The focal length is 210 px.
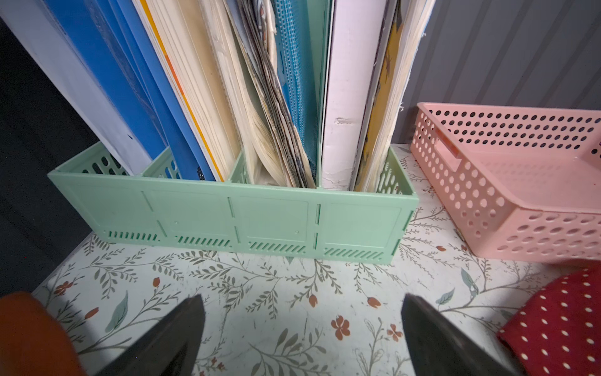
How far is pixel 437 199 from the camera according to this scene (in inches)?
12.00

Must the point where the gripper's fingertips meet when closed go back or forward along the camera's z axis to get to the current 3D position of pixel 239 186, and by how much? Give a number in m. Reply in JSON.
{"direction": "forward", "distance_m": 0.084}

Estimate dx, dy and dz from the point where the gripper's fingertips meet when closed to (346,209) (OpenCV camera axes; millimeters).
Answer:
(41, -33, 89)

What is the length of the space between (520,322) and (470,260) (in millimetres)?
67

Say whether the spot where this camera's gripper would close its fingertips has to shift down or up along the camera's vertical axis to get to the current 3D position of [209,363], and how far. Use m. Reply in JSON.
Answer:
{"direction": "down", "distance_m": 0.076}

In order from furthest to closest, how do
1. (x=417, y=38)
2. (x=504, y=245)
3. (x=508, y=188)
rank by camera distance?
(x=508, y=188)
(x=504, y=245)
(x=417, y=38)

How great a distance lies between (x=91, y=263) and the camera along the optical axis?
0.733ft

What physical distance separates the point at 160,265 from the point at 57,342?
0.081 metres

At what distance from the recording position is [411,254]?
0.778ft

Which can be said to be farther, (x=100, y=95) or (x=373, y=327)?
(x=100, y=95)

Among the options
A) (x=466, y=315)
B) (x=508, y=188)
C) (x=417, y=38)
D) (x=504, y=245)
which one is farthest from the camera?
(x=508, y=188)

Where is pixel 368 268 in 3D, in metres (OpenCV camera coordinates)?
(0.073, 0.080, 0.224)

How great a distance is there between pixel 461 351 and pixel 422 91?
41.0 centimetres

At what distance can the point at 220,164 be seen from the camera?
22.7 cm

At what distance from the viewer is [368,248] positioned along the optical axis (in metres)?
0.213

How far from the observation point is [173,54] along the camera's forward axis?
0.159 metres

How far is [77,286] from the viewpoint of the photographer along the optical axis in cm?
20.5

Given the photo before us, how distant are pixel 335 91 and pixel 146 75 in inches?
6.46

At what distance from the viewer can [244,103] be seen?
0.190 metres

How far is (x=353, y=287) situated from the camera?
0.209 m

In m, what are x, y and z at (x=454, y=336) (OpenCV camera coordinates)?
(0.050, 0.045, 0.068)

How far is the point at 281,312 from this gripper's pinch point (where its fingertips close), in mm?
111

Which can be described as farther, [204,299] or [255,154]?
[255,154]

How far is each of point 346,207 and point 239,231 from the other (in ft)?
0.355

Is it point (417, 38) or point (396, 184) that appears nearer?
point (417, 38)

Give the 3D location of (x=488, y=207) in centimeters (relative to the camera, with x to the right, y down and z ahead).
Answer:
(19.1, 1.9, 21.3)

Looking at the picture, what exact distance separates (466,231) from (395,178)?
118mm
